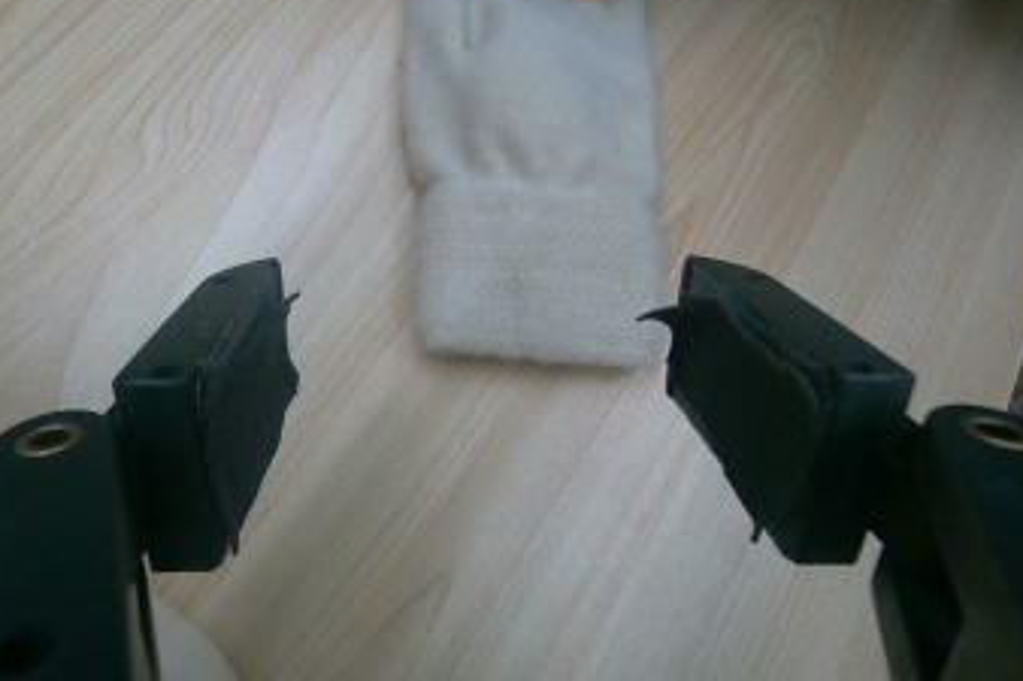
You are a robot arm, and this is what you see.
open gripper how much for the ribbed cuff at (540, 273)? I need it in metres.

The ribbed cuff at (540, 273): about 0.051 m.

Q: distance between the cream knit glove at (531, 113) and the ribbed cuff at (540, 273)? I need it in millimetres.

It comes to 51 mm.

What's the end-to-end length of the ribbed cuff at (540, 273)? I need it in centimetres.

Maybe 7.3 cm.

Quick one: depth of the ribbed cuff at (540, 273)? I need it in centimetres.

Roughly 19.2 cm.

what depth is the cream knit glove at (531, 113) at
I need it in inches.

It's 7.9 in away.

